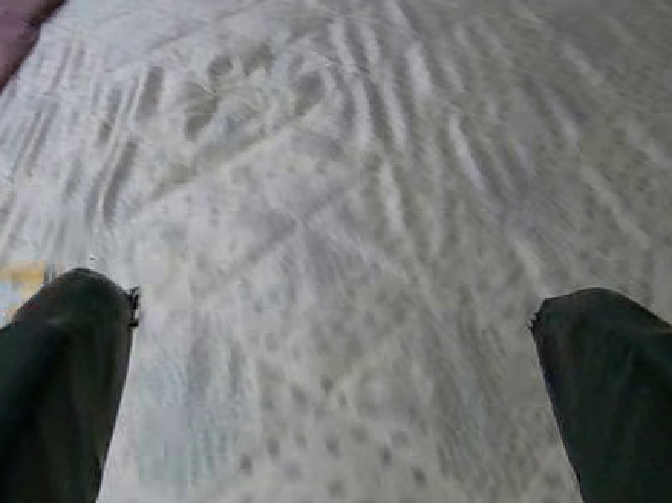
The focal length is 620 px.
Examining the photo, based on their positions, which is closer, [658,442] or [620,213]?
[658,442]

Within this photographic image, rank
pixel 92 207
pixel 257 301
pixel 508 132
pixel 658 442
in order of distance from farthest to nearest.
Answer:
pixel 508 132
pixel 92 207
pixel 257 301
pixel 658 442

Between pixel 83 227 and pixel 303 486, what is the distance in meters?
0.235

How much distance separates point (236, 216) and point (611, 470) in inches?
13.97

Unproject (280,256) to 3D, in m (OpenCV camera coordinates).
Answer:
(-0.035, 0.004, 0.393)

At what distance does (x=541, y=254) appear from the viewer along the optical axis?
40.1 centimetres

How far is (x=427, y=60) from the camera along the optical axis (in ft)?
1.939

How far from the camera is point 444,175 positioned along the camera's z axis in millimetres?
459

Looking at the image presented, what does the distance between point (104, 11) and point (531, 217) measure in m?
0.504

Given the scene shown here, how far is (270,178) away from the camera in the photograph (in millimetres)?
453

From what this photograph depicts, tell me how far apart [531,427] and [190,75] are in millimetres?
419

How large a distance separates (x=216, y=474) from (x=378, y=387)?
0.092 m

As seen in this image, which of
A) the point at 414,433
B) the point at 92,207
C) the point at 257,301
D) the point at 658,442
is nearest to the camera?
the point at 658,442

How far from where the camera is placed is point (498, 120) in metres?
0.518

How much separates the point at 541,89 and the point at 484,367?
1.026 ft

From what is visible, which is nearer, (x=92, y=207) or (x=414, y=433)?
(x=414, y=433)

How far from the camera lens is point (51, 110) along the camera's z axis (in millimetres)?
517

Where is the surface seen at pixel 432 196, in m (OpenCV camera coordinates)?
(0.065, -0.037, 0.440)

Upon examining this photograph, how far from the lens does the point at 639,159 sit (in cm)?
48.1

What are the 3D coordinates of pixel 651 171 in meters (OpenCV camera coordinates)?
(0.223, -0.056, 0.470)

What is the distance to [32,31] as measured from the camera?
2.026 ft

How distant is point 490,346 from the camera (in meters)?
0.345

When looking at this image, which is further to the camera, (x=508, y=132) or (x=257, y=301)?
(x=508, y=132)
